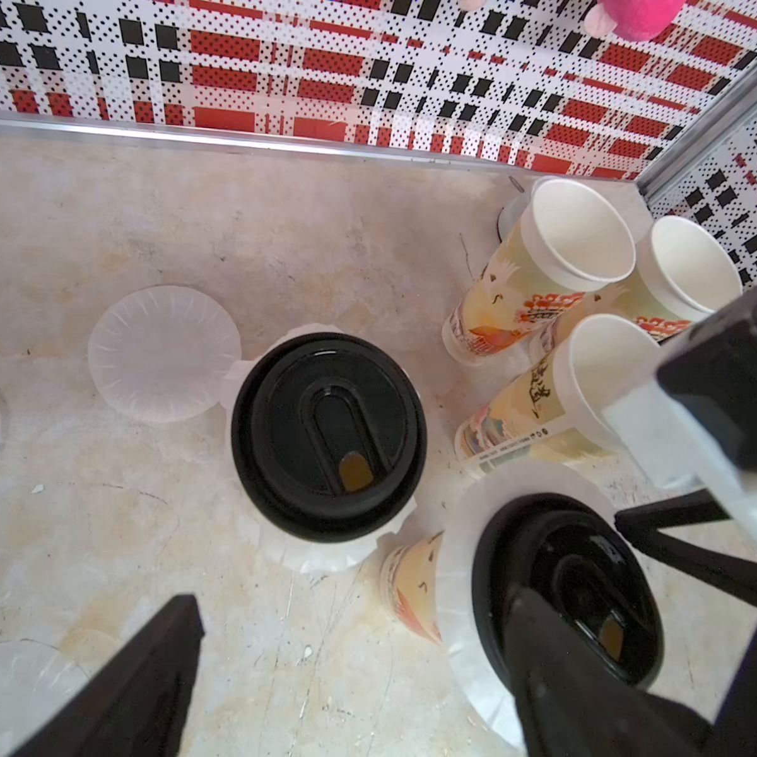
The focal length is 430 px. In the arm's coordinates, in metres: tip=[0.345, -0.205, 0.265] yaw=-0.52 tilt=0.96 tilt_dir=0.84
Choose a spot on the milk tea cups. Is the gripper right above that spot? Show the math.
Milk tea cups: pixel (513, 295)
Going straight down, the gripper lands at: (253, 603)
Error right in the image ≈ 0.175 m
Error up in the image ≈ 0.206 m
Image right, in the arm's axes = (cos(yaw), sin(yaw)) = (cos(-0.52), sin(-0.52)) = (0.868, -0.497)
Image up, in the arm's axes = (-sin(yaw), cos(yaw)) = (0.497, 0.868)
Move = error right · image right + error up · image up = 0.175 · (0.868, -0.497) + 0.206 · (0.497, 0.868) = (0.254, 0.092) m
Target = tip + move = (0.345, -0.205) + (0.254, 0.092) = (0.599, -0.113) m
Distance to move = √(0.254² + 0.092²) = 0.270 m
Lined up (within 0.02 m)? 0.270 ≥ 0.02, so no
